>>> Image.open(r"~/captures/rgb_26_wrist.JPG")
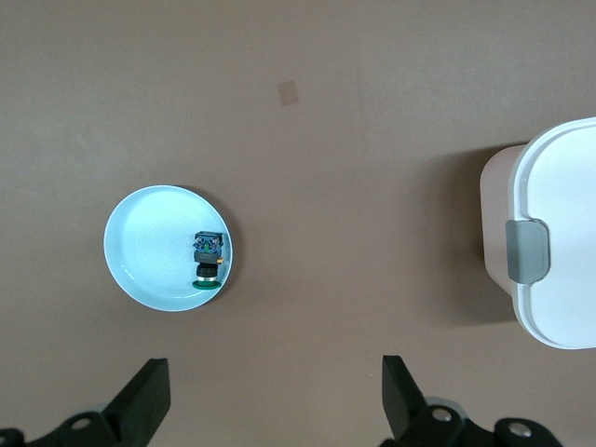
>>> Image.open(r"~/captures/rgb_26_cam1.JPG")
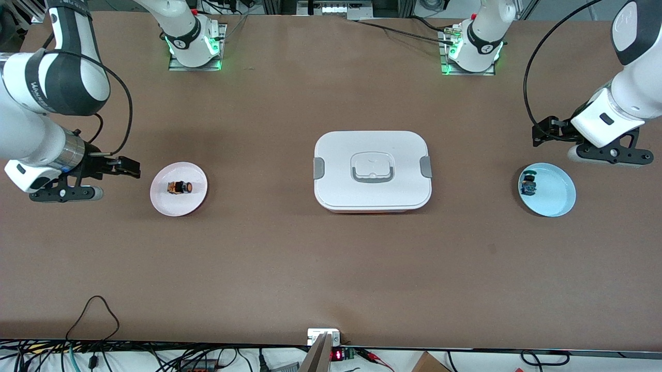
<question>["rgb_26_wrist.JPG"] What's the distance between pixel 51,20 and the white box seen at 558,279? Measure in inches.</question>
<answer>Approximately 27.1 in.</answer>
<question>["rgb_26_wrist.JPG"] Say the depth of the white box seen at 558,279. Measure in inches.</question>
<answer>Approximately 14.2 in.</answer>
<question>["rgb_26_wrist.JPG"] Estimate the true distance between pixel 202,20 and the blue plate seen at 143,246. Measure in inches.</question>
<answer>Approximately 12.7 in.</answer>
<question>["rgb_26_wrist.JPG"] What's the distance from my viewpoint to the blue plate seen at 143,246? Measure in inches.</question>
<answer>Approximately 20.9 in.</answer>
